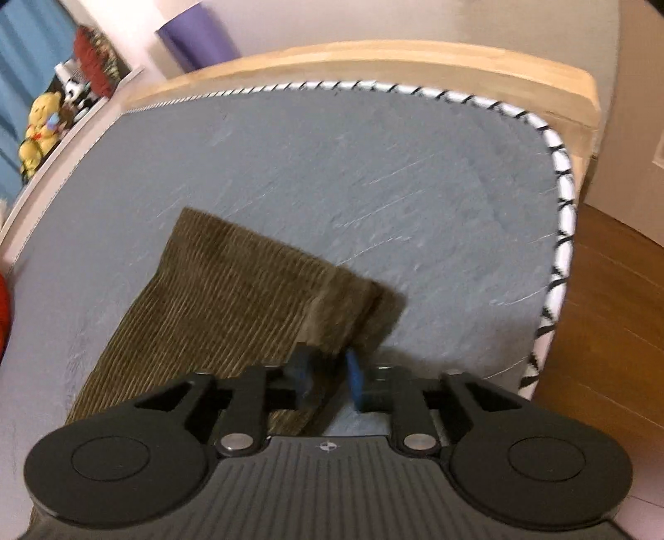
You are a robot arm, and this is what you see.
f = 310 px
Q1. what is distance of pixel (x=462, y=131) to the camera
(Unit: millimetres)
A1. Maybe 268 mm.

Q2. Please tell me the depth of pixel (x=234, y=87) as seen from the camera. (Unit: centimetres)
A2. Maybe 50.2 cm.

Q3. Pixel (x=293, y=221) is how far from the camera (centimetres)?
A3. Somewhere near 28.6 cm.

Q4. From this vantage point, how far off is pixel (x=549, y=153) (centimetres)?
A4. About 22.1 cm from the camera.

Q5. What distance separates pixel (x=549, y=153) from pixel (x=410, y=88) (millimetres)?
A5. My estimate is 191 mm.

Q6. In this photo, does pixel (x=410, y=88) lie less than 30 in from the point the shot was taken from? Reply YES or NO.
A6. YES

